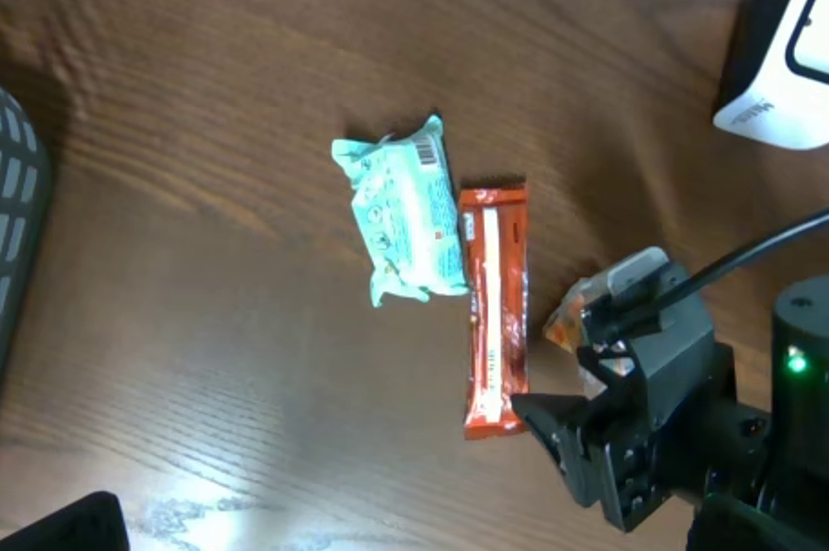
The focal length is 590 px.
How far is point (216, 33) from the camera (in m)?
0.407
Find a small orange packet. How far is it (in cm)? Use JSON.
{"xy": [496, 207], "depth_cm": 41.2}
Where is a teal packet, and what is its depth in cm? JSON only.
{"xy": [394, 169], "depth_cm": 38.5}
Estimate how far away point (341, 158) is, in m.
0.412
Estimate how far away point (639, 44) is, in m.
0.439
